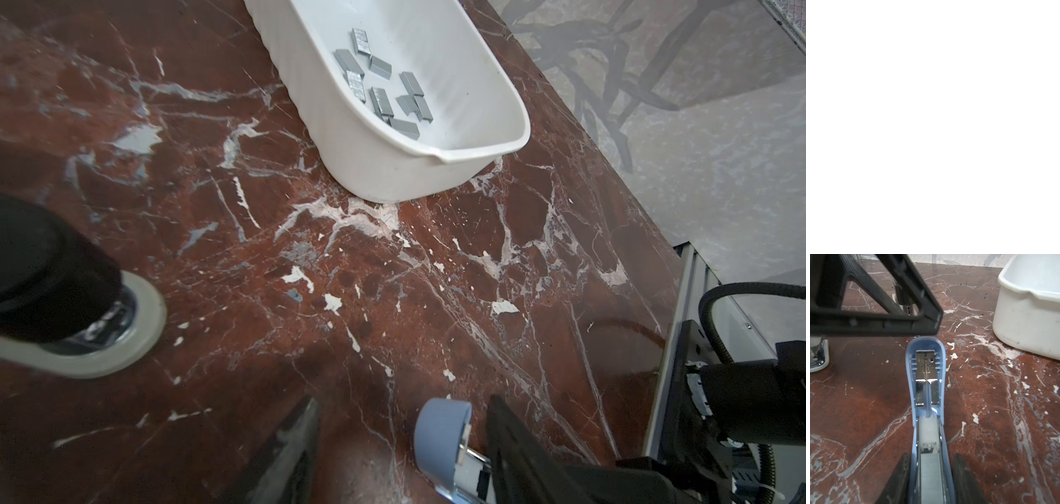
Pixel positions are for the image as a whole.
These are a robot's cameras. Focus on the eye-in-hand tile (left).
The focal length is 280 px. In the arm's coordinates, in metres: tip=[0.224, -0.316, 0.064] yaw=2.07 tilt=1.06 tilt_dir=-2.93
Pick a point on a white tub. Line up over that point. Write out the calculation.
White tub: pixel (479, 153)
Where the gripper would land: (346, 418)
Offset right in the picture ≈ 0.045 m
Offset up in the picture ≈ 0.124 m
Picture right, in the arm's axes = (cos(yaw), sin(yaw)) = (cos(2.07), sin(2.07)) = (-0.479, 0.878)
Picture up, in the arm's axes = (-sin(yaw), cos(yaw)) = (-0.878, -0.479)
Move = offset right × picture right + offset up × picture up = 0.045 × (-0.479, 0.878) + 0.124 × (-0.878, -0.479) = (-0.130, -0.020) m
Goal = tip + move = (0.224, -0.316) + (-0.130, -0.020) = (0.094, -0.336) m
Length of the move = √((-0.130)² + (-0.020)²) = 0.132 m
Lined up before moving (within 0.02 m)? 0.132 ≥ 0.02, so no
